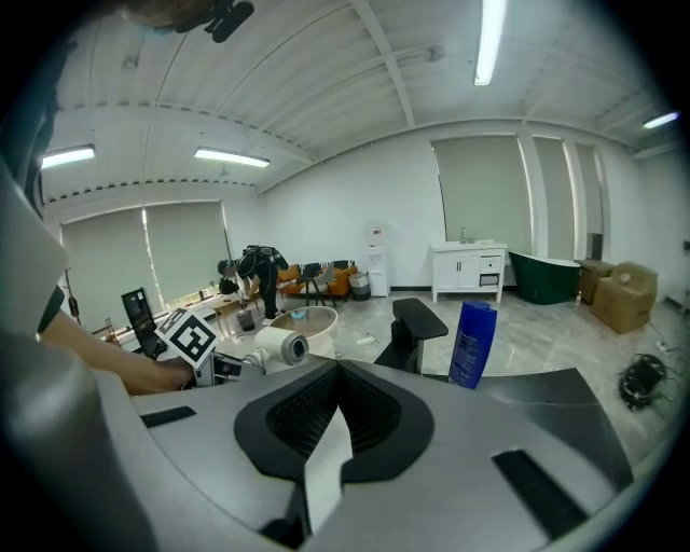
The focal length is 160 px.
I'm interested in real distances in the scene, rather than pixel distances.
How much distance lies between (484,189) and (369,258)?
2001 millimetres

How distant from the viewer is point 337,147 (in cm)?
219.6

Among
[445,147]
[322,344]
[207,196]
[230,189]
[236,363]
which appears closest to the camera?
[236,363]

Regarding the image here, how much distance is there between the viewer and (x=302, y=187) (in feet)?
9.369

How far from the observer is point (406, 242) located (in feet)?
7.742

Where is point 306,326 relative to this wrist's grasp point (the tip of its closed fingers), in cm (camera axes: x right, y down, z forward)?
(-33.8, 37.2, 132.3)

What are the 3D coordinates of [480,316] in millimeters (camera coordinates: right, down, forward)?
(160, 43, 156)

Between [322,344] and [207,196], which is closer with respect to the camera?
[322,344]

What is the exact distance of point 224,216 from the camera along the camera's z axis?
271.9 cm

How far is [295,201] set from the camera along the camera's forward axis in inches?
117.97

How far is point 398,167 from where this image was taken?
2098 mm

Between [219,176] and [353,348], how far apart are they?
3.570 m

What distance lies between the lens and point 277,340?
0.950 ft

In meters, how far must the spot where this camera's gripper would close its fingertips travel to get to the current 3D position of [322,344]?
1.031

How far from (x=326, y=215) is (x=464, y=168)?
7.669 ft

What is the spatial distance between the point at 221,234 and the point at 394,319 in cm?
350.7

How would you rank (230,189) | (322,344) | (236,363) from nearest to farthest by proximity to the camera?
1. (236,363)
2. (322,344)
3. (230,189)

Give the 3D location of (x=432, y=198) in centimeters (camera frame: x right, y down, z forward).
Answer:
(126.8, -116.0, 202.9)

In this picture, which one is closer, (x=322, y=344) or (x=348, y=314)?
(x=322, y=344)

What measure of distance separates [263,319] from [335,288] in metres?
1.181

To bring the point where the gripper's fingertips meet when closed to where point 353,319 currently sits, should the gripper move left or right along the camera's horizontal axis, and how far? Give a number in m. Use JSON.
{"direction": "right", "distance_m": 0.111}

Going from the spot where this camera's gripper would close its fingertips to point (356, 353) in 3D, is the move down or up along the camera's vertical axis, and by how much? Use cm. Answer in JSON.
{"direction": "down", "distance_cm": 60.6}

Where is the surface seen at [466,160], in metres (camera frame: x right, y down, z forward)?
(1.735, -1.706, 1.683)

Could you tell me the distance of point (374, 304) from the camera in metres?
2.293

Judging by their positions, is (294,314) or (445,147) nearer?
(294,314)

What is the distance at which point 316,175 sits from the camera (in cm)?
266.9

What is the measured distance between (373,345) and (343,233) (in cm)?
196.6
